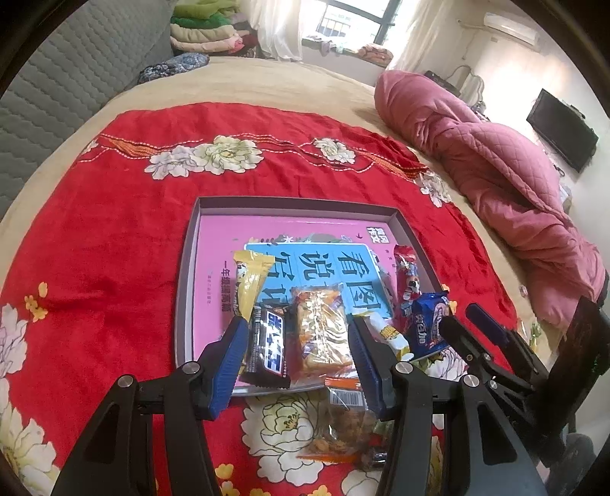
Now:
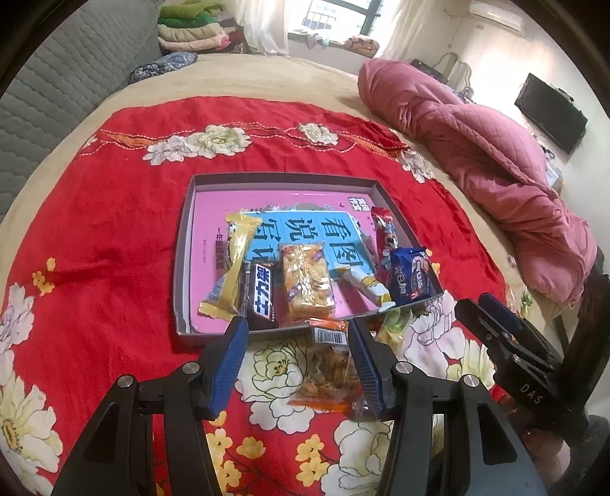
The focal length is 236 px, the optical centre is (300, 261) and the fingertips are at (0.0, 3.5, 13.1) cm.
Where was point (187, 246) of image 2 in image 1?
[190, 281]
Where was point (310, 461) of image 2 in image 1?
out of view
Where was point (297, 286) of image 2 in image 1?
[313, 340]
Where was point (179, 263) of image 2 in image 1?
[181, 302]
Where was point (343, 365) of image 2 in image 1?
[358, 425]
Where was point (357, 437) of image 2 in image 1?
[364, 487]
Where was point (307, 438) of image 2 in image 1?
[314, 489]
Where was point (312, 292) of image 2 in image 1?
[329, 348]
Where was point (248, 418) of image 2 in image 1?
[256, 472]
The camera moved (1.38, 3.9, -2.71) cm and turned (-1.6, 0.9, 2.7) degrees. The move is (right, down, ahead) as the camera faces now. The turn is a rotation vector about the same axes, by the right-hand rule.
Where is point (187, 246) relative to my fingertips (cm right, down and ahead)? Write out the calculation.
Match in image 1: (190, 281)
Lens distortion: too large to triangulate
Depth by eye ~ 24.8 cm
Right of the camera ~ -12.9 cm
Down from the camera ~ -1.7 cm
From the fingertips = (right, down, depth) - fingertips = (-12.9, -1.7, 24.8) - (0.0, 3.5, 13.1) = (-12.9, -5.2, 11.7) cm
Is that point where the fingertips would close? no
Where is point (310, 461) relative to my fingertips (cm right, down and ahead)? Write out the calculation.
Match in image 1: out of view, so can't triangulate
Depth by eye ~ 14.9 cm
Right of the camera ~ 0.9 cm
Down from the camera ~ 17.2 cm
From the fingertips = (right, down, depth) - fingertips = (0.9, 17.2, 14.9) - (0.0, 3.5, 13.1) = (0.9, 13.7, 1.8) cm
Is that point where the fingertips would close? no
